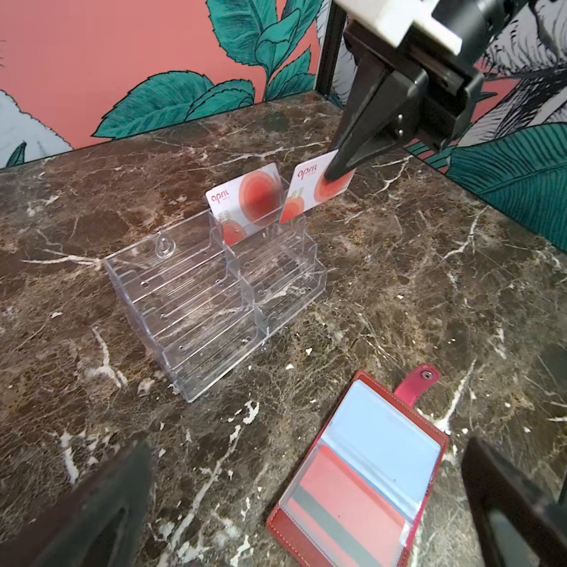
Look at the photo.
depth of the matching white card at (246, 206): 0.336 meters
the pale blue card at (383, 431) breadth: 0.069 meters
est. distance the pale blue card at (383, 431) to the matching white card at (246, 206): 0.249 meters
camera depth of the red-orange circle: 0.275 meters
